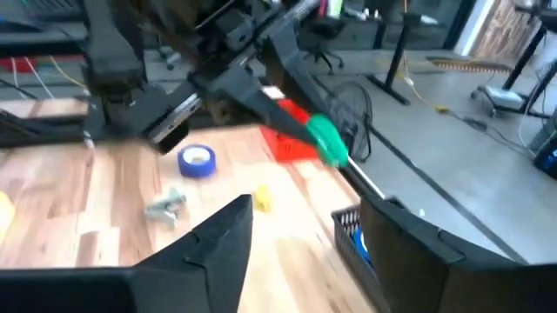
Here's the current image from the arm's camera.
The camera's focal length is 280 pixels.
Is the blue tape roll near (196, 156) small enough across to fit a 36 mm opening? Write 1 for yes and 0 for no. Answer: 0
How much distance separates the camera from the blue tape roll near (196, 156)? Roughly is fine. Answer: 479 mm
